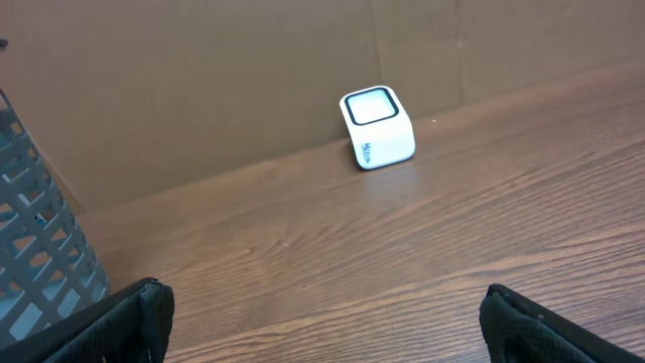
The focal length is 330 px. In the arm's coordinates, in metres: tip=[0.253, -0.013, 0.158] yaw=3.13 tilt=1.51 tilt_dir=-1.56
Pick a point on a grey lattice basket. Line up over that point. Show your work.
Grey lattice basket: pixel (54, 281)
Where the gripper would land: below the picture
Offset right in the picture ≈ -0.252 m
Offset up in the picture ≈ 0.128 m
Picture right, in the arm's axes = (cos(yaw), sin(yaw)) = (cos(3.13), sin(3.13)) = (-1.000, 0.012)
Picture up, in the arm's axes = (-sin(yaw), cos(yaw)) = (-0.012, -1.000)
Move = offset right × picture right + offset up × picture up = -0.252 × (-1.000, 0.012) + 0.128 × (-0.012, -1.000) = (0.250, -0.131) m
Target = tip + move = (0.253, -0.013) + (0.250, -0.131) = (0.503, -0.144) m
Distance to move = √(0.250² + (-0.131)²) = 0.282 m
Lined up already (within 0.02 m)? 0.282 ≥ 0.02, so no
